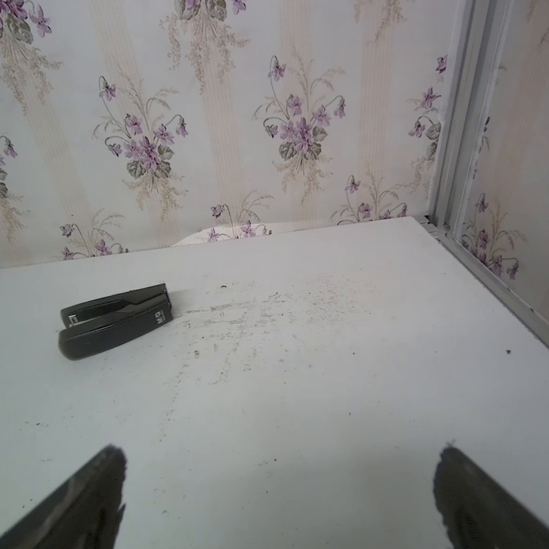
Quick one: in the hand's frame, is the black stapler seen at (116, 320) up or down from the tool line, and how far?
down by 80 mm
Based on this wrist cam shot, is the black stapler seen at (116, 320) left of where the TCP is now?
yes
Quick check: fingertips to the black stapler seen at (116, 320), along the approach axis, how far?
195 mm
